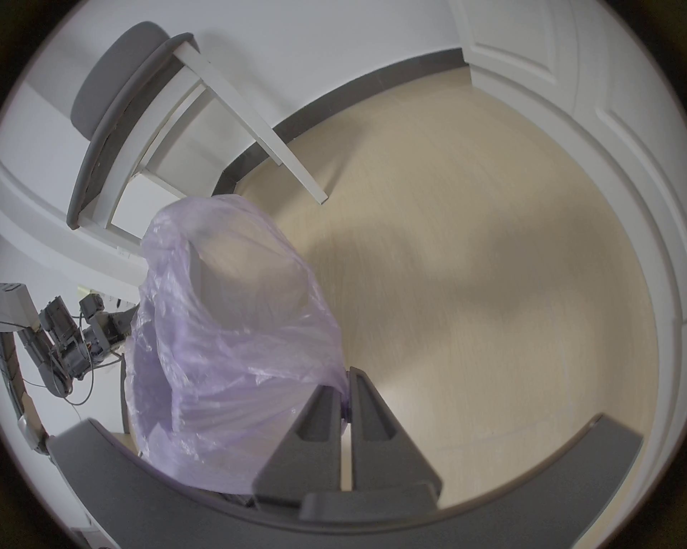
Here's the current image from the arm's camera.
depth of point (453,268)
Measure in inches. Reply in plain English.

Along the camera's viewing axis, point (453,268) is 9.8in out.

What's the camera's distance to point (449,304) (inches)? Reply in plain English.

The distance from the camera to point (449,304) is 9.4in.

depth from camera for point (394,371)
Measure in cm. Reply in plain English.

The camera sees point (394,371) at a depth of 24.0cm.

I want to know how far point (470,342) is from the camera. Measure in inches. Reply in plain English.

Looking through the camera, point (470,342) is about 8.2in away.

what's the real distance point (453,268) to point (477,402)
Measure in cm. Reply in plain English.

Straight-line distance, point (453,268) to point (477,402): 18.9cm.

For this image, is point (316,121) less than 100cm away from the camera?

Yes

